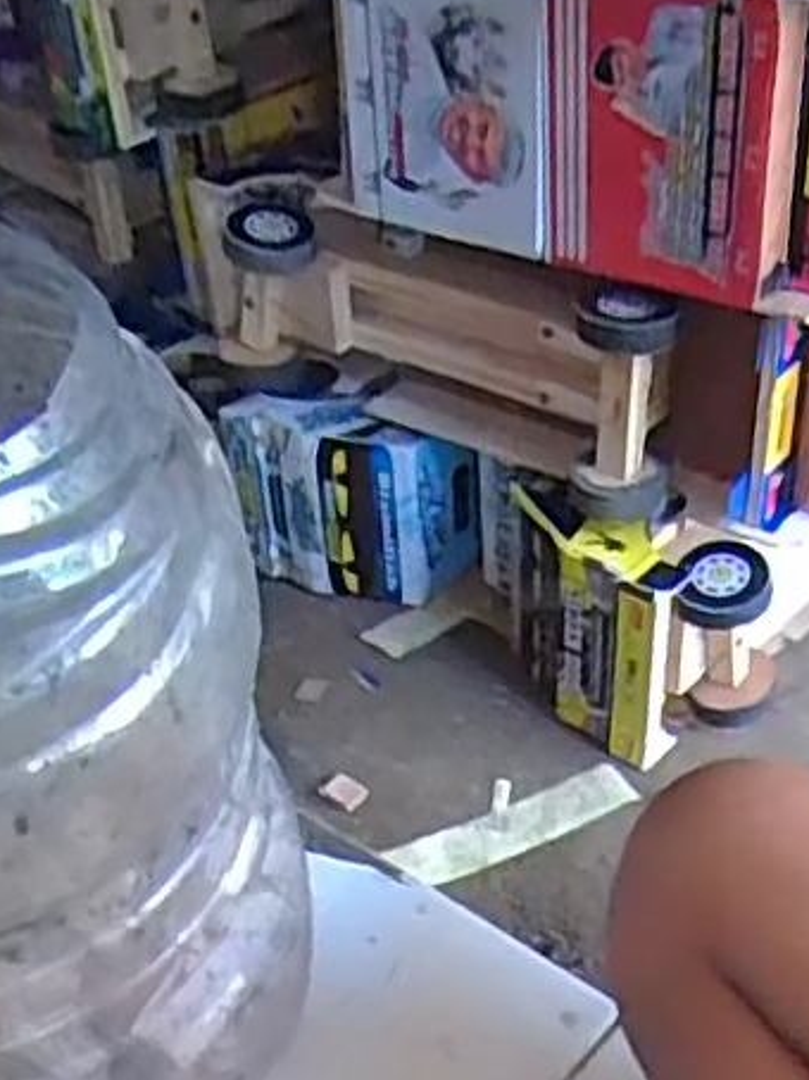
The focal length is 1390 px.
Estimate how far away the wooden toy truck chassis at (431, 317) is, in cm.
93.1
